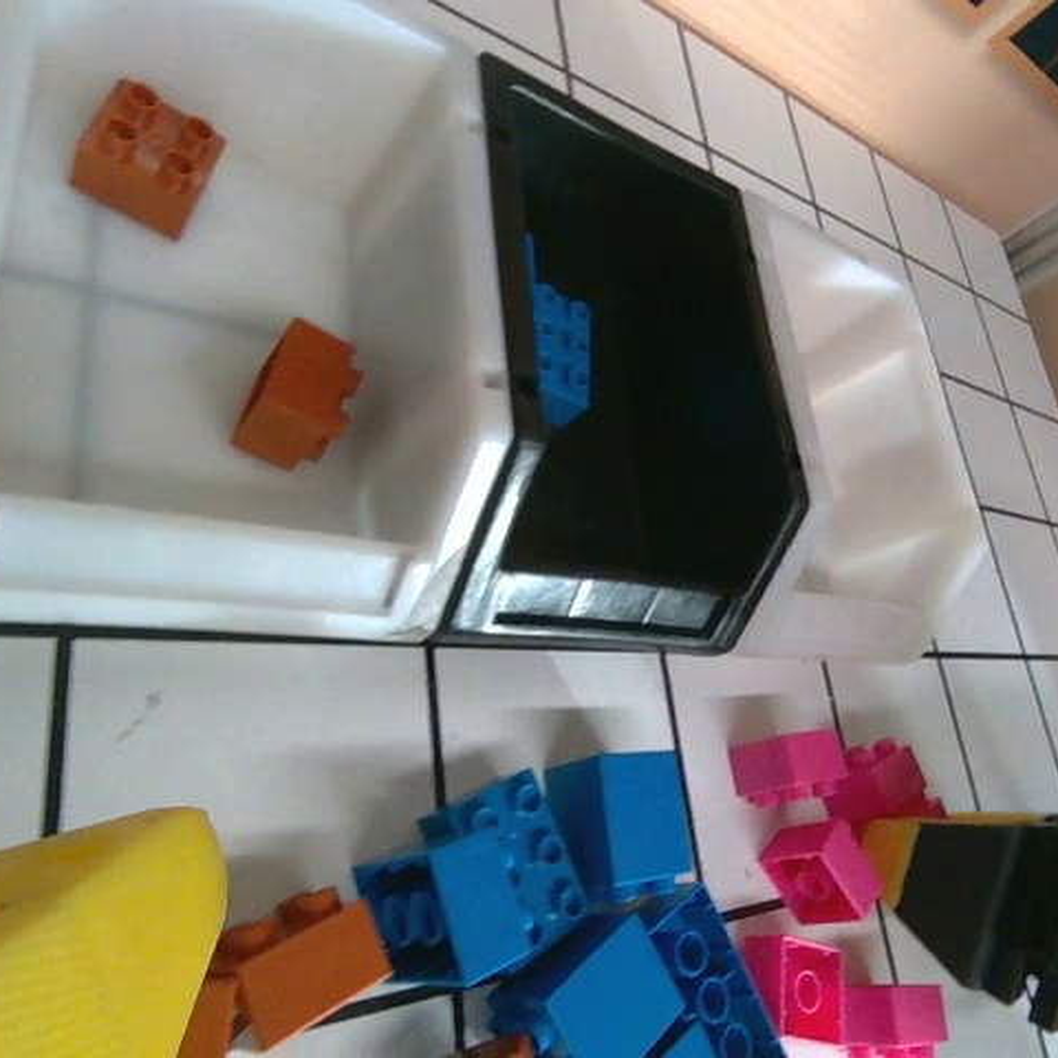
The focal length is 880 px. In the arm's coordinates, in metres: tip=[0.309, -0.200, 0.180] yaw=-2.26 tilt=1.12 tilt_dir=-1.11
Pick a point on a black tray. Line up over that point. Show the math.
Black tray: pixel (640, 245)
Spot straight below the gripper: (184, 937)
Error right in the picture ~ 0.100 m
Error up in the picture ~ 0.261 m
Picture right, in the arm's axes = (cos(yaw), sin(yaw)) = (cos(-2.26), sin(-2.26)) = (-0.636, -0.772)
Picture up, in the arm's axes = (-sin(yaw), cos(yaw)) = (0.772, -0.636)
Move = error right * picture right + error up * picture up = 0.100 * (-0.636, -0.772) + 0.261 * (0.772, -0.636) = (0.138, -0.243) m
Goal = tip + move = (0.309, -0.200) + (0.138, -0.243) = (0.447, -0.443) m
Length of the move = sqrt(0.138**2 + (-0.243)**2) = 0.279 m
Already lined up (within 0.02 m)? 0.279 >= 0.02, so no
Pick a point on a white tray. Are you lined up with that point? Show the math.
White tray: pixel (860, 331)
Spot straight below the gripper: (184, 937)
Error right in the picture ~ 0.224 m
Error up in the picture ~ 0.275 m
Picture right, in the arm's axes = (cos(yaw), sin(yaw)) = (cos(-2.26), sin(-2.26)) = (-0.636, -0.772)
Picture up, in the arm's axes = (-sin(yaw), cos(yaw)) = (0.772, -0.636)
Move = error right * picture right + error up * picture up = 0.224 * (-0.636, -0.772) + 0.275 * (0.772, -0.636) = (0.070, -0.348) m
Goal = tip + move = (0.309, -0.200) + (0.070, -0.348) = (0.379, -0.548) m
Length of the move = sqrt(0.070**2 + (-0.348)**2) = 0.355 m
Lined up (within 0.02 m)? 0.355 >= 0.02, so no
